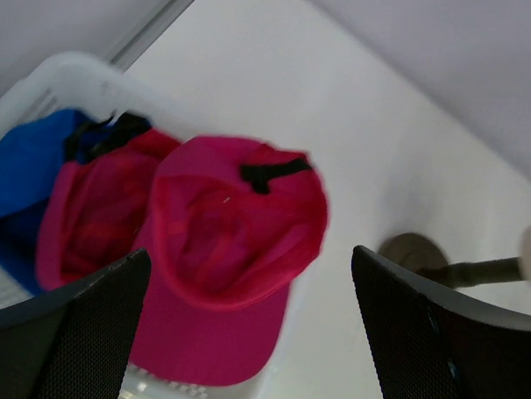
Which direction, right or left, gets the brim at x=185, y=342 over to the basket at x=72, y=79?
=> Left
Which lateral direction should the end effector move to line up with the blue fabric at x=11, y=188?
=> Left
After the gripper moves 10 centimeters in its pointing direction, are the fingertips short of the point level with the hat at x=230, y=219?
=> Yes
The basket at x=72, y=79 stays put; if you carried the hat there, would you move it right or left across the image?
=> Left
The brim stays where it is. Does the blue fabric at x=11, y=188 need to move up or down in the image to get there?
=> Down
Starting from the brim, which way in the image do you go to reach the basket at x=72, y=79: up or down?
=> Up
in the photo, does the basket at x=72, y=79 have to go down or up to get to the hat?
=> Down
